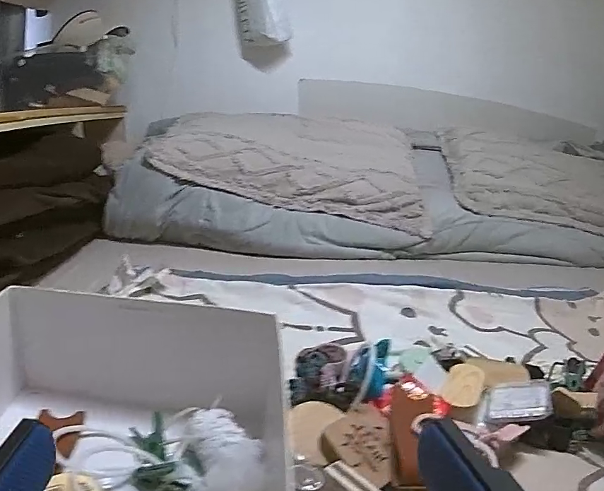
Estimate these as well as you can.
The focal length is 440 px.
measured distance the spot at pixel (116, 148) to the white box located at (138, 338) = 799 millimetres
lens-to-white box located at (138, 338) distance = 365 millimetres
the spot at pixel (215, 308) observed depth = 367 millimetres
